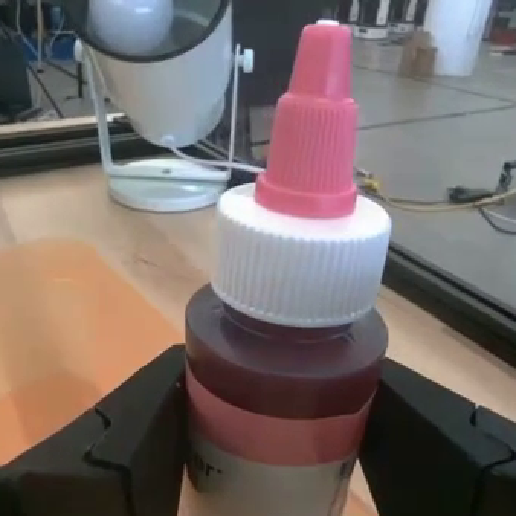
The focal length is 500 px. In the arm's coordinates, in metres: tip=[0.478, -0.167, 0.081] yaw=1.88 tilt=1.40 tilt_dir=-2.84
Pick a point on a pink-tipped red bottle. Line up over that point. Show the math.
Pink-tipped red bottle: at (287, 327)
Spot straight below the gripper: below the picture
Gap right in the picture ~ -0.003 m
Gap up in the picture ~ -0.024 m (measured in the arm's xy plane; from this camera angle, the point appears above the landing spot)
Picture right, in the arm's axes = (cos(yaw), sin(yaw)) = (cos(1.88), sin(1.88)) = (-0.304, 0.953)
Picture up, in the arm's axes = (-sin(yaw), cos(yaw)) = (-0.953, -0.304)
Move = gap right * picture right + gap up * picture up = -0.003 * (-0.304, 0.953) + (-0.024) * (-0.953, -0.304) = (0.024, 0.004) m
New position = tip + move = (0.478, -0.167) + (0.024, 0.004) = (0.502, -0.163) m
Length of the move = sqrt(0.024**2 + 0.004**2) = 0.024 m
Lined up already (within 0.02 m)? 0.024 >= 0.02, so no
